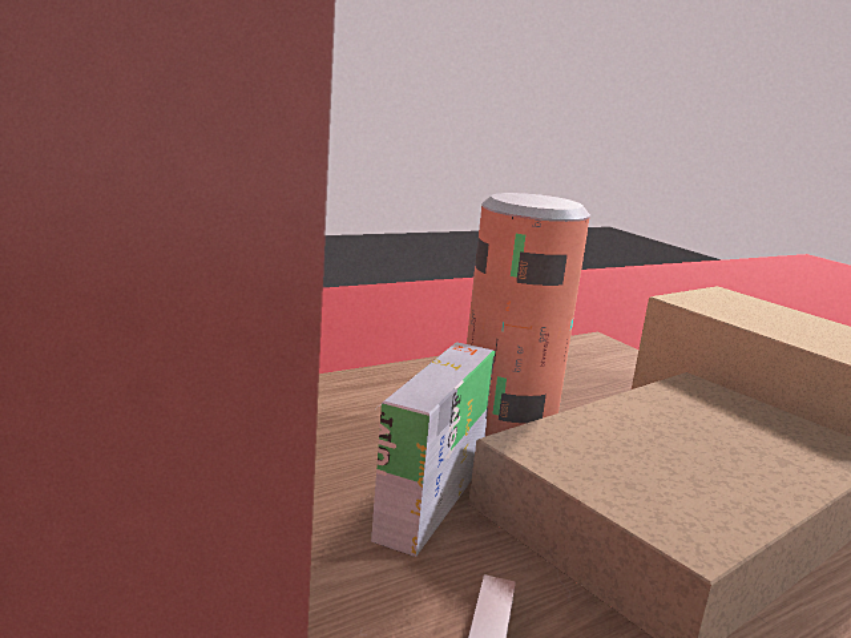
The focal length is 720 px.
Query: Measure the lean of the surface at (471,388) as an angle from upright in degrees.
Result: 0 degrees.
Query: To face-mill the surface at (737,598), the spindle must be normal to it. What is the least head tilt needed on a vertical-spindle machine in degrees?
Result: 90 degrees.
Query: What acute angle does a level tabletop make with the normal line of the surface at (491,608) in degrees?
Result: 90 degrees.
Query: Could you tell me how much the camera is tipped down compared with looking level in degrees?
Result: 18 degrees.
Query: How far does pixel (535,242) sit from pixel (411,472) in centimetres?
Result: 12.2 cm.
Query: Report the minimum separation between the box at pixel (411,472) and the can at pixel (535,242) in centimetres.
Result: 0.8 cm.
